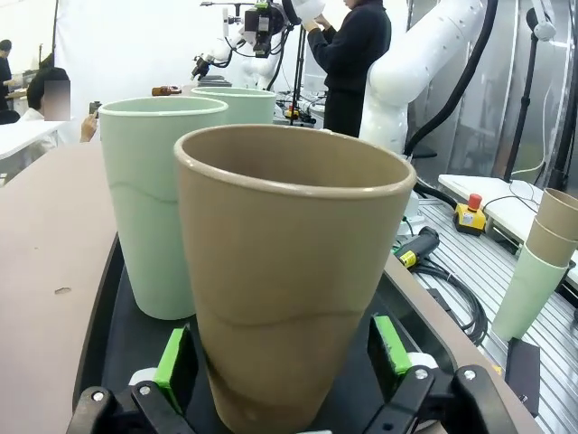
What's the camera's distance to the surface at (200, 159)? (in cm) 12.8 centimeters.
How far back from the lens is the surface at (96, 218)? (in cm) Close to 36.9 centimeters.
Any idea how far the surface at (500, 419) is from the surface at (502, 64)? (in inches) About 129.5 inches.
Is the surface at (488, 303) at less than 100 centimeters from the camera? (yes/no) Yes
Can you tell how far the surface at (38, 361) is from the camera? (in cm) About 17.3 centimeters from the camera.
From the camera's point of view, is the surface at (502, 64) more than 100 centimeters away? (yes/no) Yes
